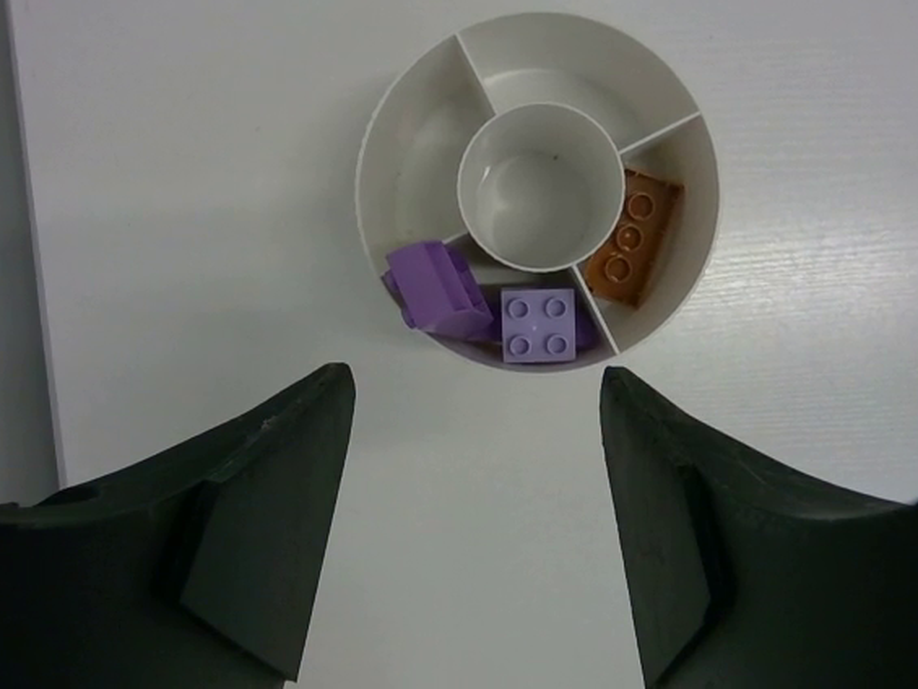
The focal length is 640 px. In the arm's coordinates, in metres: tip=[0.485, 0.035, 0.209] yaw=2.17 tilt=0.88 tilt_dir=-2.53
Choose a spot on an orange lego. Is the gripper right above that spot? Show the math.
Orange lego: pixel (618, 270)
Going straight down, the gripper lands at: (491, 343)
Error right in the picture ~ 0.061 m
Error up in the picture ~ 0.032 m
Picture right, in the arm's axes = (cos(yaw), sin(yaw)) = (cos(2.17), sin(2.17)) = (-0.564, 0.826)
Picture up, in the arm's axes = (-sin(yaw), cos(yaw)) = (-0.826, -0.564)
Move = error right * picture right + error up * picture up = 0.061 * (-0.564, 0.826) + 0.032 * (-0.826, -0.564) = (-0.061, 0.032) m
Target = tip + move = (0.485, 0.035) + (-0.061, 0.032) = (0.424, 0.067) m
Length of the move = sqrt((-0.061)**2 + 0.032**2) = 0.069 m
Lined up (within 0.02 m)? 0.069 >= 0.02, so no
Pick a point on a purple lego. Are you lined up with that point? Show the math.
Purple lego: pixel (431, 275)
Going straight down, the gripper lands at: (491, 343)
Error right in the picture ~ -0.020 m
Error up in the picture ~ 0.027 m
Picture right, in the arm's axes = (cos(yaw), sin(yaw)) = (cos(2.17), sin(2.17)) = (-0.564, 0.826)
Picture up, in the arm's axes = (-sin(yaw), cos(yaw)) = (-0.826, -0.564)
Move = error right * picture right + error up * picture up = -0.020 * (-0.564, 0.826) + 0.027 * (-0.826, -0.564) = (-0.011, -0.032) m
Target = tip + move = (0.485, 0.035) + (-0.011, -0.032) = (0.474, 0.003) m
Length of the move = sqrt((-0.011)**2 + (-0.032)**2) = 0.034 m
Lined up (within 0.02 m)? 0.034 >= 0.02, so no
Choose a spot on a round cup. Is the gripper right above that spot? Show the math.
Round cup: pixel (543, 169)
Going straight down, the gripper lands at: (491, 343)
Error right in the picture ~ 0.026 m
Error up in the picture ~ 0.084 m
Picture right, in the arm's axes = (cos(yaw), sin(yaw)) = (cos(2.17), sin(2.17)) = (-0.564, 0.826)
Picture up, in the arm's axes = (-sin(yaw), cos(yaw)) = (-0.826, -0.564)
Move = error right * picture right + error up * picture up = 0.026 * (-0.564, 0.826) + 0.084 * (-0.826, -0.564) = (-0.084, -0.026) m
Target = tip + move = (0.485, 0.035) + (-0.084, -0.026) = (0.401, 0.009) m
Length of the move = sqrt((-0.084)**2 + (-0.026)**2) = 0.088 m
Lined up (within 0.02 m)? 0.088 >= 0.02, so no
